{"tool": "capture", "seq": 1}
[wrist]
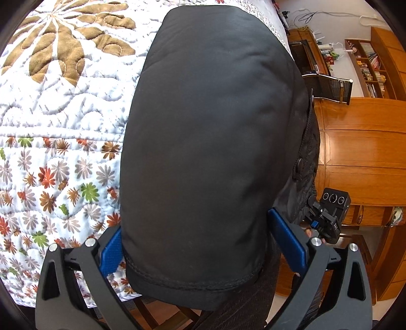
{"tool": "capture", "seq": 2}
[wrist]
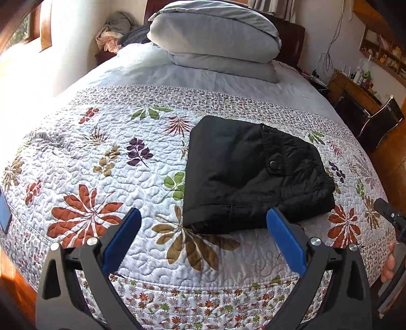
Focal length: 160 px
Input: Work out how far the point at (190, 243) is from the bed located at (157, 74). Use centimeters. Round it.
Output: 65 cm
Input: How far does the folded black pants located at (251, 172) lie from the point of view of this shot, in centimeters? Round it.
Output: 25 cm
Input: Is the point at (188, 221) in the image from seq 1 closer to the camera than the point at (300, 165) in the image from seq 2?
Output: yes
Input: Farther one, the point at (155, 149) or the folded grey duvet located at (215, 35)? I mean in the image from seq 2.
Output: the folded grey duvet located at (215, 35)
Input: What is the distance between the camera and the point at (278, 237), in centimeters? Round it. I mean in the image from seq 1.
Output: 9 cm
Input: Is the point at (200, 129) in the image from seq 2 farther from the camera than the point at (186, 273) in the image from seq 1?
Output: yes
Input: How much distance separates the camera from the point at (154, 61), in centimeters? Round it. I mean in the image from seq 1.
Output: 8 cm
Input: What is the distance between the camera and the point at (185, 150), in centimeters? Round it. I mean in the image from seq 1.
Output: 7 cm
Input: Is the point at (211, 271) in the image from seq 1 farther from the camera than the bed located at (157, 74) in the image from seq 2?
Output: no
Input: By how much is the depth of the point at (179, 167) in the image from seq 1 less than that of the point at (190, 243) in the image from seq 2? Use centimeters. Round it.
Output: 16 cm
